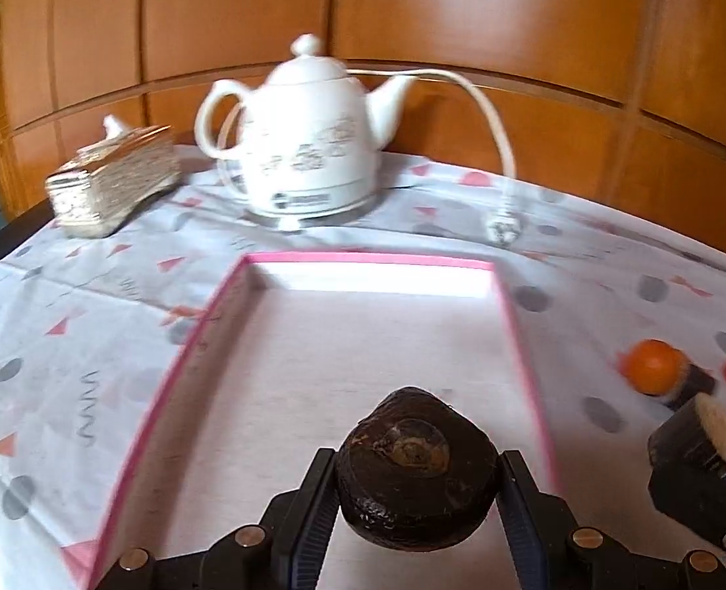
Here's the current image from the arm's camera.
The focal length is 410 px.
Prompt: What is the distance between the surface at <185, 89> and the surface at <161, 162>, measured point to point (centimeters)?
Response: Approx. 17.6 centimetres

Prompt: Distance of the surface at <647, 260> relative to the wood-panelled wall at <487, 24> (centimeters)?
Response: Approx. 32.8 centimetres

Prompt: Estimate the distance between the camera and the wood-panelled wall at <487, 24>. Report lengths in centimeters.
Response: Approx. 38.2 centimetres

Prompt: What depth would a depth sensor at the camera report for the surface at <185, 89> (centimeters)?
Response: Approx. 57.3 centimetres

